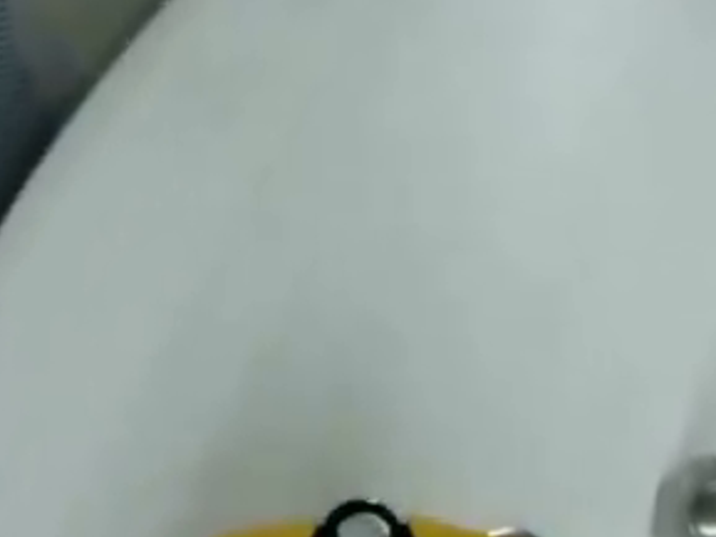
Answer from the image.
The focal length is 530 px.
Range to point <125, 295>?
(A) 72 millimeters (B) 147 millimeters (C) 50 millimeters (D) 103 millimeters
(B) 147 millimeters

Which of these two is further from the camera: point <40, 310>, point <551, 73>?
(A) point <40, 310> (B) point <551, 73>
(B) point <551, 73>

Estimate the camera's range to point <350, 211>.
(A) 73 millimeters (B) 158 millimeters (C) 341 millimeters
(B) 158 millimeters

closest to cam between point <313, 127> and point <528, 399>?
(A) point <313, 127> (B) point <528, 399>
(B) point <528, 399>

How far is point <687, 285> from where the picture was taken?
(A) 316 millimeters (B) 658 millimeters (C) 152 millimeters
(C) 152 millimeters

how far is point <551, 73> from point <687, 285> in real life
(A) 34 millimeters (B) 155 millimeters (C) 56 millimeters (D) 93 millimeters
(D) 93 millimeters

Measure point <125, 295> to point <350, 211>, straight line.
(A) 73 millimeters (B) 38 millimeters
(A) 73 millimeters

